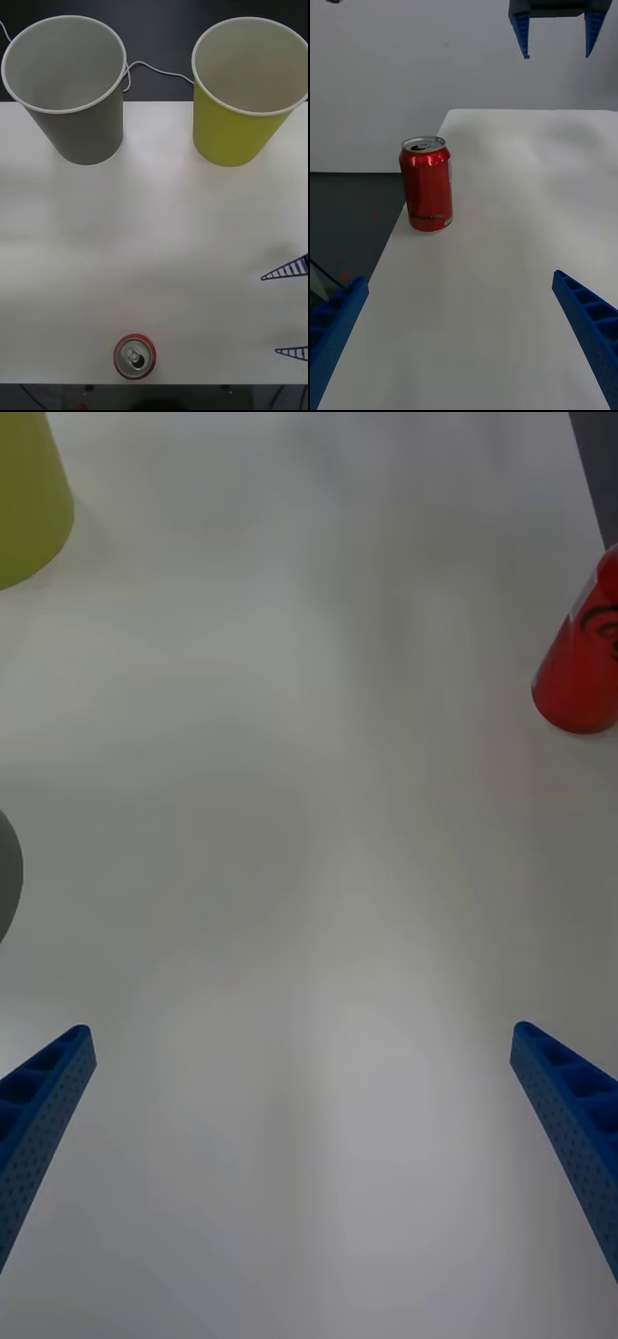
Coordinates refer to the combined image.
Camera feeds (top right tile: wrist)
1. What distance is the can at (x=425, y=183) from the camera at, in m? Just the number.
0.314
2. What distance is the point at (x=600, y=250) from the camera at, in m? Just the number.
0.340
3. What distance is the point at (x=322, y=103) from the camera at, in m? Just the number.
1.877
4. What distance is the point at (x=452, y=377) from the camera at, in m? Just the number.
0.209
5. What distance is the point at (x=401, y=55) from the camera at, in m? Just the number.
1.652
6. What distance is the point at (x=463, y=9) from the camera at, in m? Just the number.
1.477
